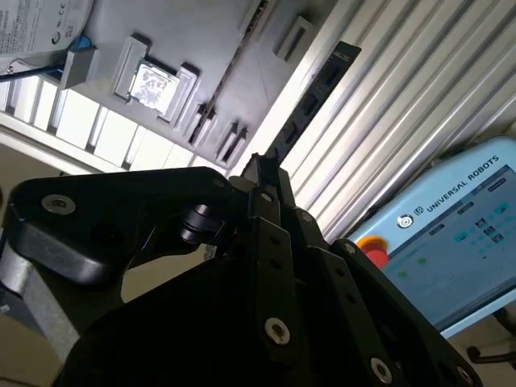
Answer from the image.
[request] Do you know how wide the square silver chip is? Reply in plain English.
[reply] 4 centimeters wide.
